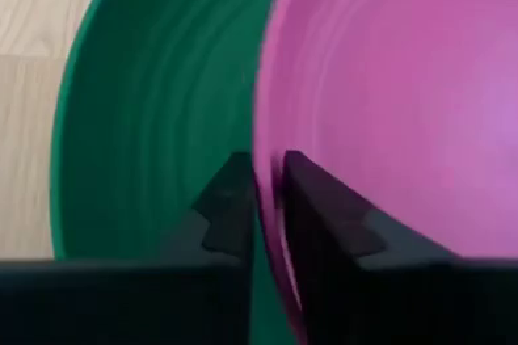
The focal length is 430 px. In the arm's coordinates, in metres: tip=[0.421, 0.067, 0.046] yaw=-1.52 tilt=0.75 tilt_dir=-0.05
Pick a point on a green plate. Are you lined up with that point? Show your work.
Green plate: at (137, 51)
Going straight down, the gripper lands at: (243, 208)
Offset right in the image ≈ -0.038 m
Offset up in the image ≈ 0.044 m
Image right, in the arm's axes = (cos(yaw), sin(yaw)) = (cos(-1.52), sin(-1.52)) = (0.051, -0.999)
Image up, in the arm's axes = (-sin(yaw), cos(yaw)) = (0.999, 0.051)
Move = offset right × image right + offset up × image up = -0.038 × (0.051, -0.999) + 0.044 × (0.999, 0.051) = (0.042, 0.040) m
Goal = tip + move = (0.421, 0.067) + (0.042, 0.040) = (0.463, 0.107) m
Distance to move = √(0.042² + 0.040²) = 0.058 m
Lined up (within 0.02 m)? 0.058 ≥ 0.02, so no
